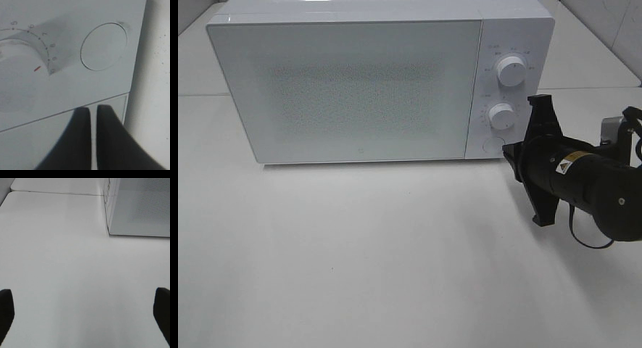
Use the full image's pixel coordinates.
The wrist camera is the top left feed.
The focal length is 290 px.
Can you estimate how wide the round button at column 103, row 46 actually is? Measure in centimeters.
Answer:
3.5 centimeters
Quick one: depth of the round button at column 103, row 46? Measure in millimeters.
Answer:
185 millimeters
